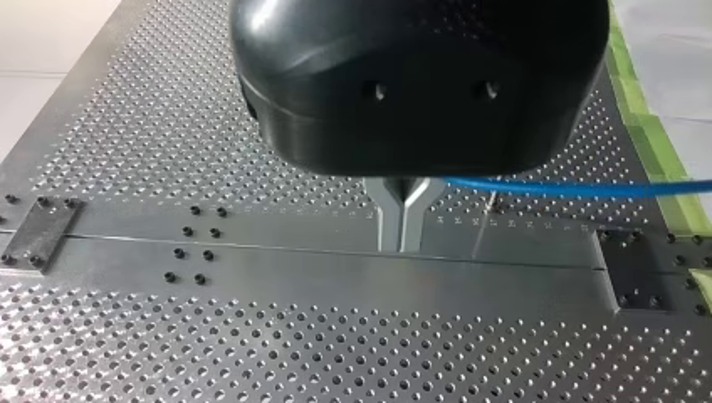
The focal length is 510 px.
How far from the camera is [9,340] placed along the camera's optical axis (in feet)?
1.550

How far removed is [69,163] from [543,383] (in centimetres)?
58.3

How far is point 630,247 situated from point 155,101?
2.043 ft

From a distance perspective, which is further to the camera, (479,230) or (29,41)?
(29,41)

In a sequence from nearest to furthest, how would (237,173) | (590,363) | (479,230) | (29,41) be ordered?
(590,363)
(479,230)
(237,173)
(29,41)

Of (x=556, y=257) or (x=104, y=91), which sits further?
(x=104, y=91)

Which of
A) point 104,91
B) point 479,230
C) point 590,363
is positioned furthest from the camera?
point 104,91

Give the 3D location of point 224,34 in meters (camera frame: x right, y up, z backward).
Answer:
(-0.220, 0.292, -0.818)

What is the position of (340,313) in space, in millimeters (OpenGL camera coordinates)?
(-21, -93, -496)

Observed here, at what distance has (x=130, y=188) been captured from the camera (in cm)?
59.8

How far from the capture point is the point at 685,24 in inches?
34.84

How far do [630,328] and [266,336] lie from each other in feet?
1.142

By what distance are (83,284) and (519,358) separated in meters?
0.430

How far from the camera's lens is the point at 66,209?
1.870ft

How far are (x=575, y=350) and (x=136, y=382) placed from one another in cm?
39.7

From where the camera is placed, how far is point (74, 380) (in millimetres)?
449

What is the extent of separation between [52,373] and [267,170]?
30.4 centimetres

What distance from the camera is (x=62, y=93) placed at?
2.330ft

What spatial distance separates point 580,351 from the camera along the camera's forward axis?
476 millimetres

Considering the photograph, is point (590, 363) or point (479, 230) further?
point (479, 230)

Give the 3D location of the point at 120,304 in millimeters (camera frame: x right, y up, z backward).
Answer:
(-236, -85, -500)

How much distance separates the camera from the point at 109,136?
2.152 ft

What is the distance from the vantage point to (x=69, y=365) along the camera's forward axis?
0.461 meters
